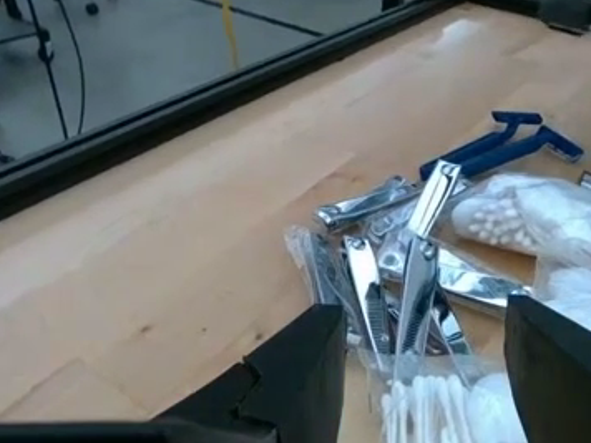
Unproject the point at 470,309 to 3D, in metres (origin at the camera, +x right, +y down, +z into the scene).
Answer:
(0.084, 0.042, 0.250)

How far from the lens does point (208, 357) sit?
0.239 m

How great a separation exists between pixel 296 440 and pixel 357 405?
0.159m

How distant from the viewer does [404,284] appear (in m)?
0.248

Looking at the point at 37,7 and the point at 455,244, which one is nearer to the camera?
the point at 455,244

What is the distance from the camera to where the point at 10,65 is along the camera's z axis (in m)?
2.598

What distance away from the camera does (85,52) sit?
2696 mm

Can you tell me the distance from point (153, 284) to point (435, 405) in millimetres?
151

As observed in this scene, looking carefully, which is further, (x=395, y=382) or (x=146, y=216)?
(x=146, y=216)

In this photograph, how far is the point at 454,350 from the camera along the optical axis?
0.228 m

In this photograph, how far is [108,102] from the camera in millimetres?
2276

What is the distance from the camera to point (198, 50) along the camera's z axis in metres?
2.695

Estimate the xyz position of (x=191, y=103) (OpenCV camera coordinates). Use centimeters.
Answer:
(-7.2, -8.4, 39.7)

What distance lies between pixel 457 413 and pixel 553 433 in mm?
115

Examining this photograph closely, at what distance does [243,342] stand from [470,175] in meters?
0.187

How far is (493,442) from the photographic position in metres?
0.176

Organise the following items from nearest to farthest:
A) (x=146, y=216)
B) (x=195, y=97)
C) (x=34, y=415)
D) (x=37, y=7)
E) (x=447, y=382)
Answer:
(x=447, y=382) → (x=34, y=415) → (x=146, y=216) → (x=195, y=97) → (x=37, y=7)
